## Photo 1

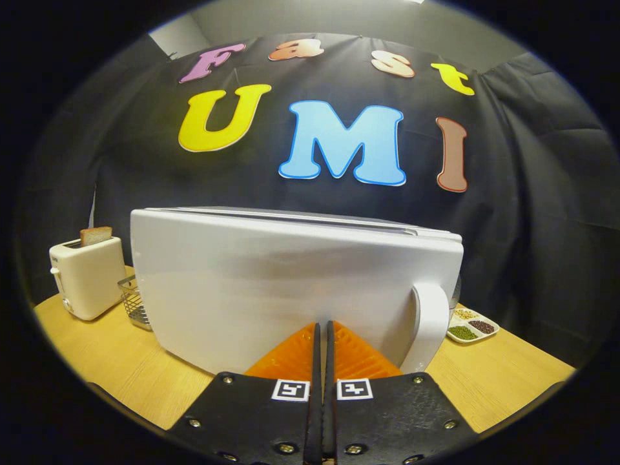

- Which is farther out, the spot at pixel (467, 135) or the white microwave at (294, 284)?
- The spot at pixel (467, 135) is more distant.
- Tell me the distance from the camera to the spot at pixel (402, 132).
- 52.4 cm.
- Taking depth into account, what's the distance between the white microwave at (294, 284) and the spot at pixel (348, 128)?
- It's about 55.5 cm.
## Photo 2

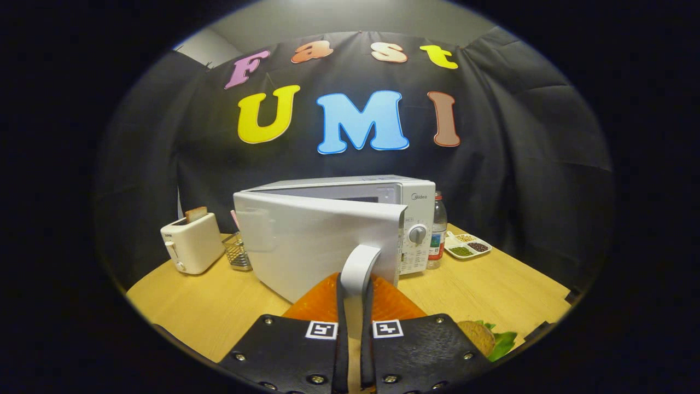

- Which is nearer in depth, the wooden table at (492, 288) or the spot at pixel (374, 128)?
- The wooden table at (492, 288), by the look of it.
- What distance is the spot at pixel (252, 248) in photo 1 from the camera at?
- It's 14.1 cm away.
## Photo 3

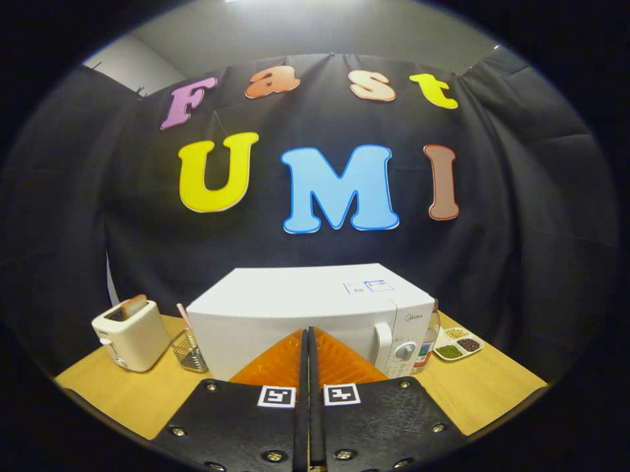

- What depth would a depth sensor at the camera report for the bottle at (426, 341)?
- Roughly 32.2 cm.
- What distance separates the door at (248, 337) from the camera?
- The depth is 27.3 cm.
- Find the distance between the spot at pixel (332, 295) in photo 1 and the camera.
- Approximately 13.6 cm.
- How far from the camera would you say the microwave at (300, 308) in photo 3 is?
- The camera is 29.7 cm from the microwave at (300, 308) in photo 3.
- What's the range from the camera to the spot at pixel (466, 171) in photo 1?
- That's 53.9 cm.
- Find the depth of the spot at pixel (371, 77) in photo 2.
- It's 58.6 cm away.
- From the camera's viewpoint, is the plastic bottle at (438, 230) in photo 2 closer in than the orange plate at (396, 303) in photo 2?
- No
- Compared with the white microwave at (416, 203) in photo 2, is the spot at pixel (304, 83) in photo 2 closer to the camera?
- No
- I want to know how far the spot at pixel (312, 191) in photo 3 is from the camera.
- Roughly 62.6 cm.
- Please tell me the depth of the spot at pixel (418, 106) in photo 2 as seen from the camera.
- Depth: 60.8 cm.
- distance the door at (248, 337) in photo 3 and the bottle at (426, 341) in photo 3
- Estimated: 32.2 cm.
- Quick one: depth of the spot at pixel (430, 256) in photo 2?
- Estimated at 38.4 cm.
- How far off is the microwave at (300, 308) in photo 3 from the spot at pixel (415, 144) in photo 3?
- Somewhere around 68.6 cm.
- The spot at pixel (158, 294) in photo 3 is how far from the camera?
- Its depth is about 64.9 cm.
